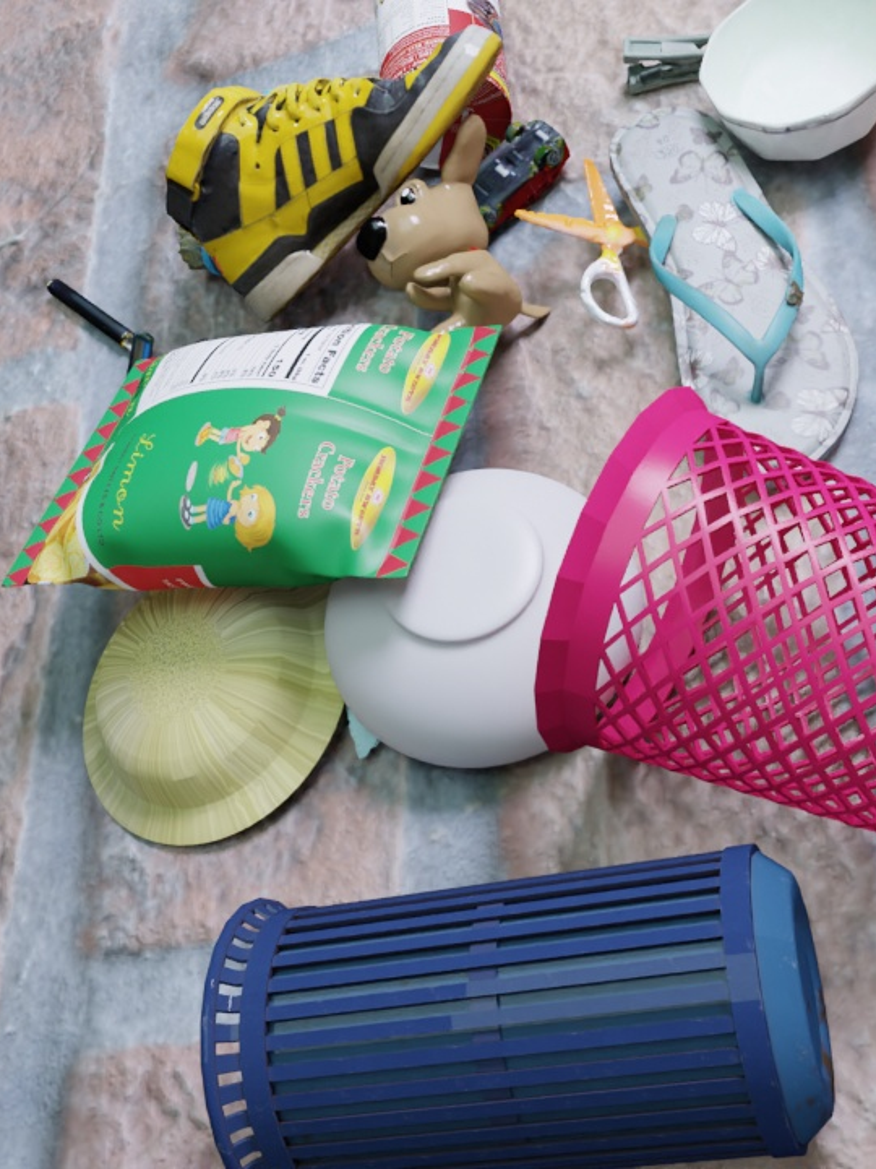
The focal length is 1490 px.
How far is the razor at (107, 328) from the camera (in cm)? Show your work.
Opposite edges: (56, 278), (144, 360)
Actual span across the line of sight ≈ 8.5 cm
Apparent span = √((144 − 56)² + (360 − 278)²) = 120 px
Depth = focal length × actual span / apparent span = 1490 × 8.5 / 120 = 105.5 cm
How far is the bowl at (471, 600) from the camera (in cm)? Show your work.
Opposite edges: (461, 471), (461, 769)
Actual span across the line of sight ≈ 15.9 cm
Apparent span = 769 − 471 = 298 px
Depth = focal length × actual span / apparent span = 1490 × 15.9 / 298 = 79.5 cm
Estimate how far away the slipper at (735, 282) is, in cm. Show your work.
Opposite edges: (622, 126), (826, 457)
Actual span across the line of sight ≈ 21.9 cm
Apparent span = √((826 − 622)² + (457 − 126)²) = 389 px
Depth = focal length × actual span / apparent span = 1490 × 21.9 / 389 = 83.9 cm
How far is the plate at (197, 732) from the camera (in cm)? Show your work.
Opposite edges: (84, 710), (343, 709)
Actual span across the line of sight ≈ 14.9 cm
Apparent span = √((343 − 84)² + (710 − 709)²) = 259 px
Depth = focal length × actual span / apparent span = 1490 × 14.9 / 259 = 85.7 cm
